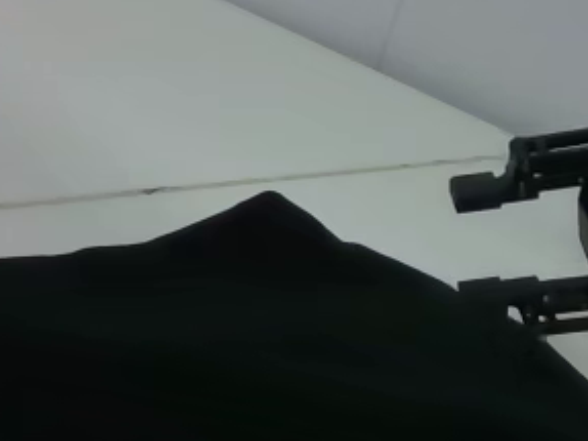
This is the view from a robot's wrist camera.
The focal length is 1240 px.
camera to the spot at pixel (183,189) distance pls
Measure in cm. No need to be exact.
64 cm
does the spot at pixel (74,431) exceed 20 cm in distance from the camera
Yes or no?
Yes
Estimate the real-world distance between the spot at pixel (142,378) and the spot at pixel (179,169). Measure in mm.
303 mm
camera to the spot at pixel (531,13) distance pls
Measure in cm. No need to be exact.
98 cm
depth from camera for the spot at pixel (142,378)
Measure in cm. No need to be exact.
37 cm
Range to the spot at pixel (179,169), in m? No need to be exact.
0.66 m
